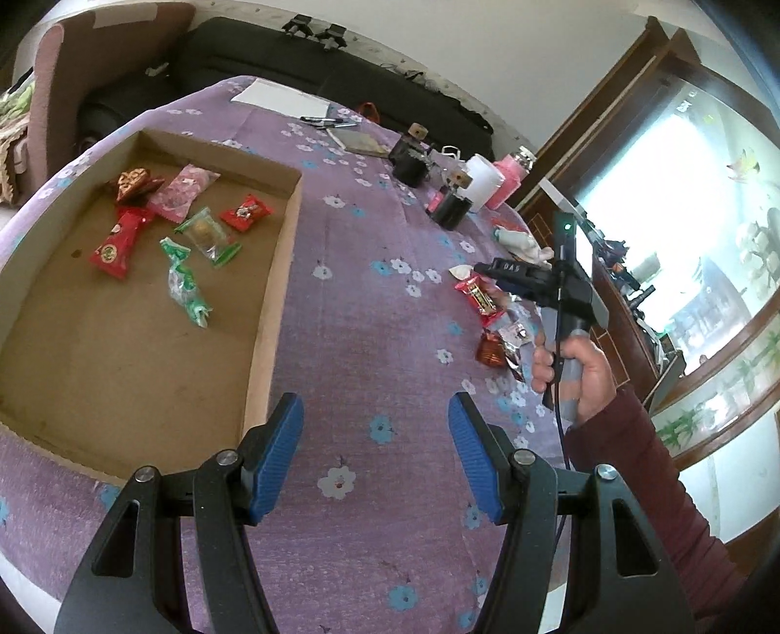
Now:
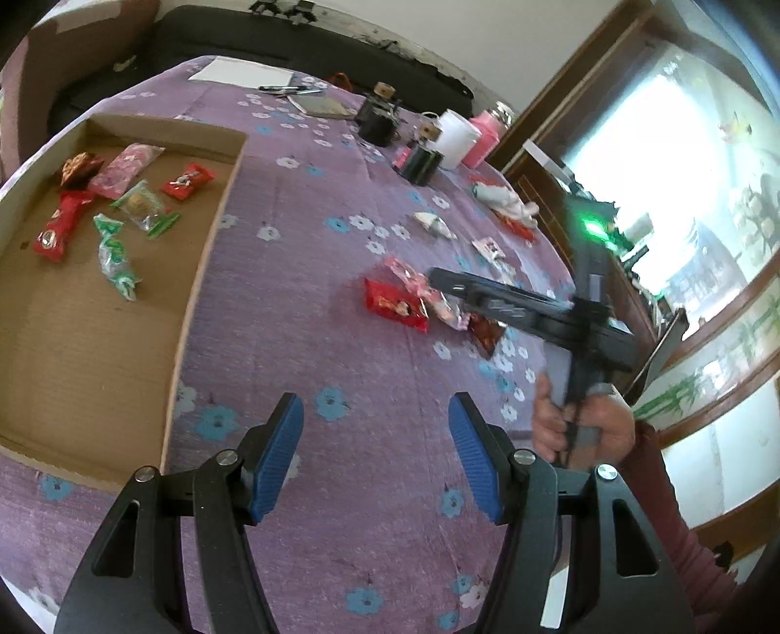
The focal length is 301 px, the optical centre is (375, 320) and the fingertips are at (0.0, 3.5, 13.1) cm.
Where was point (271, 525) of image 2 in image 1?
[332, 532]
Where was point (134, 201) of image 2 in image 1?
[200, 228]
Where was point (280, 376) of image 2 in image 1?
[338, 404]
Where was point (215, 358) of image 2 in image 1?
[283, 386]
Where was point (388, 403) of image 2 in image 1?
[425, 430]
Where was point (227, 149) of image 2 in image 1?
[282, 184]
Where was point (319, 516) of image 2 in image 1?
[370, 524]
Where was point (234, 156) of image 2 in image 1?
[288, 192]
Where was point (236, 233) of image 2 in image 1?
[294, 270]
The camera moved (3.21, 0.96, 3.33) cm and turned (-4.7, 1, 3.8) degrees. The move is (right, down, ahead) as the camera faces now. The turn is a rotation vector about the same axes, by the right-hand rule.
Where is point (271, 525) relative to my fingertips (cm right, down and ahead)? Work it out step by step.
Match in image 1: (332, 532)
Lens distortion: too large to triangulate
Depth: about 12.2 cm
Right of the camera: about -5.4 cm
Down from the camera: about 10.6 cm
From the fingertips = (right, down, depth) - fingertips = (-5.4, 10.6, 12.2) - (0.0, 3.5, 13.1) = (-5.4, 7.1, -0.9) cm
Between the fingers? no
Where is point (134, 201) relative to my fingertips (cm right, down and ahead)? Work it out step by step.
Match in image 1: (200, 228)
Lens distortion: too large to triangulate
Depth: about 15.2 cm
Right of the camera: about -17.4 cm
Down from the camera: about -8.6 cm
From the fingertips = (right, down, depth) - fingertips = (-17.4, -8.6, 15.2) - (0.0, 3.5, 13.1) = (-17.4, -12.1, 2.1) cm
Between the fingers? no
